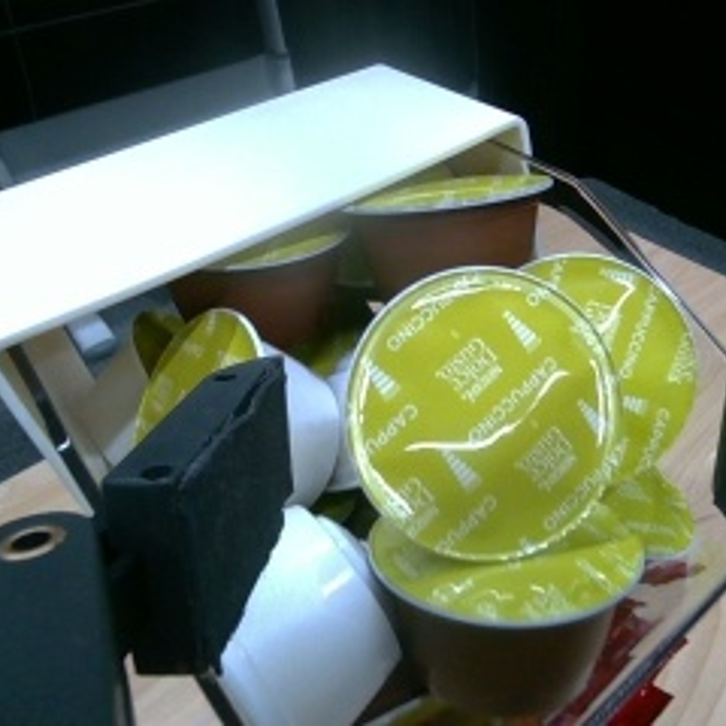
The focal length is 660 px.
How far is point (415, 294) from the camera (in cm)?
12.2
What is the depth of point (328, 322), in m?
0.176
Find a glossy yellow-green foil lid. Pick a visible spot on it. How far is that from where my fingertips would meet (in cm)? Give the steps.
Where the fingertips would meet: at (494, 407), depth: about 11.4 cm
Glossy yellow-green foil lid: at (479, 400), depth: about 12.0 cm
Forward = object depth - fingertip depth = 12.0 - 11.4 = 0.6 cm
Right of the fingertips: about -0.2 cm
Down from the fingertips: about -0.1 cm
Total distance = sqrt(forward^2 + right^2 + down^2) = sqrt(0.6^2 + (-0.2)^2 + (-0.1)^2) = 0.6 cm
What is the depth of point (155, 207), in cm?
15.0
